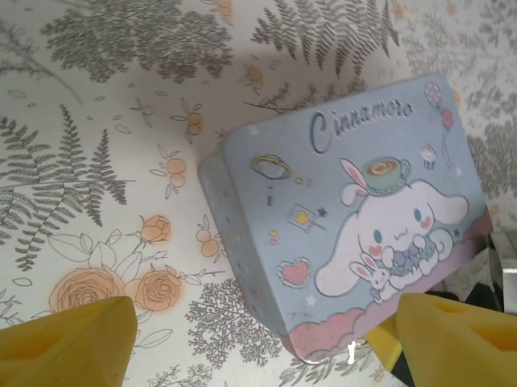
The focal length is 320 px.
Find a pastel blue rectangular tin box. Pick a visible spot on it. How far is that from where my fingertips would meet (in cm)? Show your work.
Where the fingertips would meet: pixel (267, 308), depth ≈ 9.4 cm
Pastel blue rectangular tin box: pixel (347, 218), depth ≈ 17.4 cm
Ahead = object depth − fingertip depth = 17.4 − 9.4 = 8.0 cm
Right of the fingertips ≈ 4.6 cm
Down from the fingertips ≈ -2.1 cm
Straight-line distance = √(ahead² + right² + down²) = √(8.0² + 4.6² + (-2.1)²) = 9.5 cm
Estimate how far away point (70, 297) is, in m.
0.186
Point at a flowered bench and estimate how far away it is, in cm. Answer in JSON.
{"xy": [98, 106], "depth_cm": 20.0}
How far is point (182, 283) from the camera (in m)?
0.211
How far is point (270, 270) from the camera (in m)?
0.154
